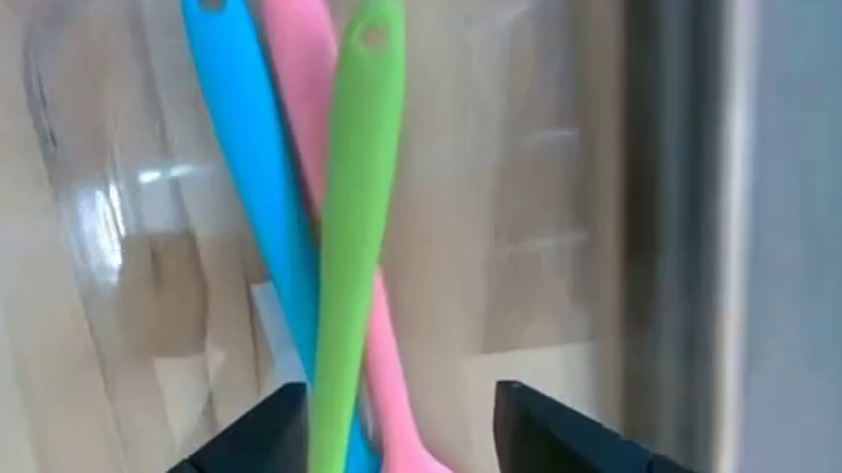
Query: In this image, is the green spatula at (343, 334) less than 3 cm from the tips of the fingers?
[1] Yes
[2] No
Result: 2
